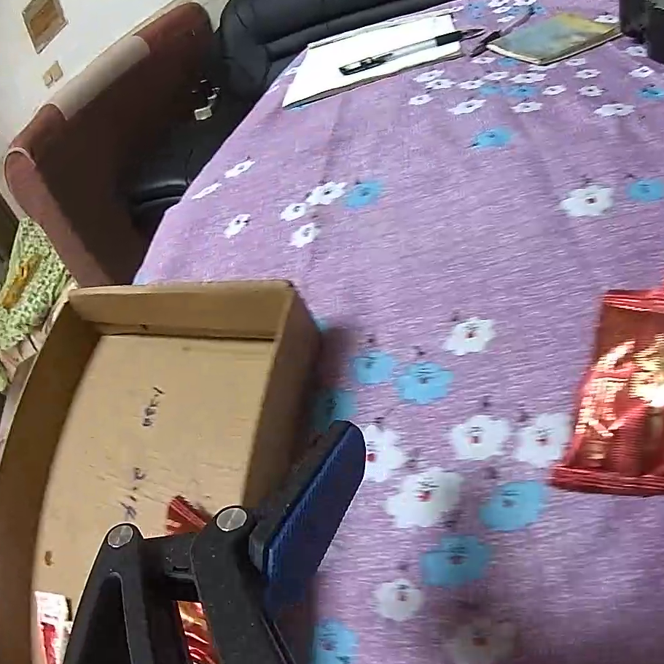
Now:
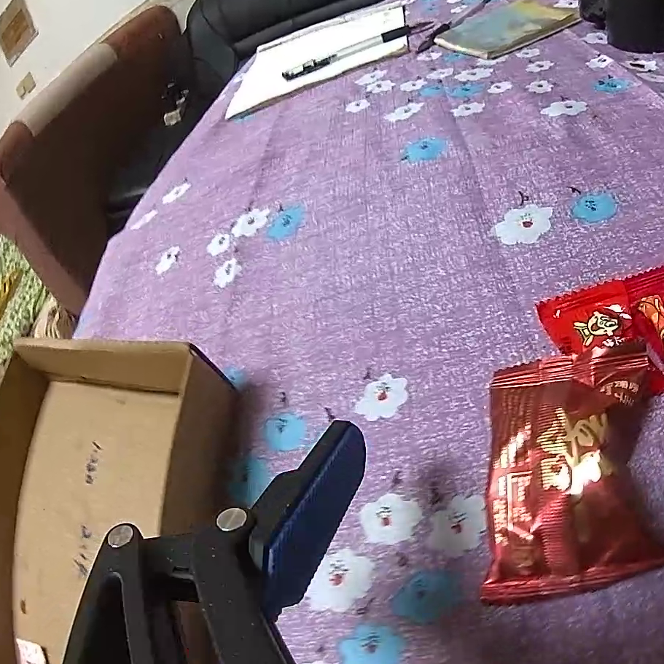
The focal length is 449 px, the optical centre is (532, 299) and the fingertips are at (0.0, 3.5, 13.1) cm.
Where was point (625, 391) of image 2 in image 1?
out of view
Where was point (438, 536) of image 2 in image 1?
[524, 449]
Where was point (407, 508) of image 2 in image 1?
[495, 427]
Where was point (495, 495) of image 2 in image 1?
[588, 393]
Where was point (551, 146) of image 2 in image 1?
[606, 140]
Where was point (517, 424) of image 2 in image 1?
[621, 339]
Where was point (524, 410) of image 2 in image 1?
[629, 329]
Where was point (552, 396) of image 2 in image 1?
[656, 322]
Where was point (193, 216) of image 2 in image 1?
[261, 188]
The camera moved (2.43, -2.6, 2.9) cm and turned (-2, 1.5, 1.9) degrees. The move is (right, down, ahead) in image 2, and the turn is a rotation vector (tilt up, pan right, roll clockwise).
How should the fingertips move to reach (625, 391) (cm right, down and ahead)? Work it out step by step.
Match in image 1: out of view, so can't triangulate
Depth by eye ≈ 12.6 cm
Right of the camera = (x − centre x) × depth / focal length = (625 − 532) × 12.6 / 449 = 2.6 cm
Down from the camera = (y − centre y) × depth / focal length = (391 − 299) × 12.6 / 449 = 2.6 cm
Offset = (right, down, depth) − fingertips = (2.6, 2.6, 12.6) − (0.0, 3.5, 13.1) = (2.6, -0.9, -0.5) cm
Would closing now pinch that exact spot? maybe
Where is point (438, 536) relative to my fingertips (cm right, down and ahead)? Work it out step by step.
Match in image 1: (524, 449)
Lens distortion: too large to triangulate
Depth by eye ≈ 12.3 cm
Right of the camera ≈ -2.9 cm
Down from the camera ≈ 7.3 cm
Offset = (right, down, depth) − fingertips = (-2.9, 7.3, 12.3) − (0.0, 3.5, 13.1) = (-2.9, 3.8, -0.8) cm
Would closing now pinch that exact spot? no
